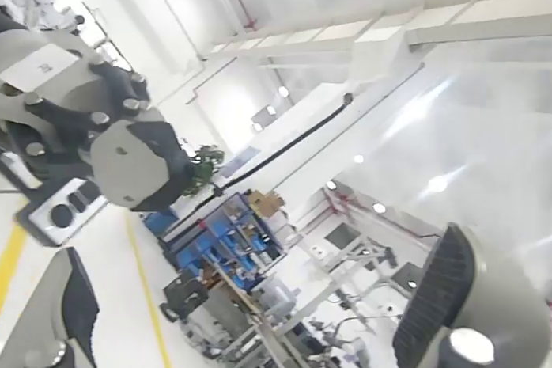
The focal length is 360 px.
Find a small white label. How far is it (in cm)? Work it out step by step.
Position in the image: (38, 67)
Opposite edges: (11, 85), (64, 50)
Apparent size = √((64 − 11)² + (85 − 50)²) = 64 px
Actual size ≈ 3.7 cm
Depth = focal length × actual size / apparent size = 360 × 3.7 / 64 = 20.8 cm
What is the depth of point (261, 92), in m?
10.634
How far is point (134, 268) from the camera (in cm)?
391.8
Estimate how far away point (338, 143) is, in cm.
650.7
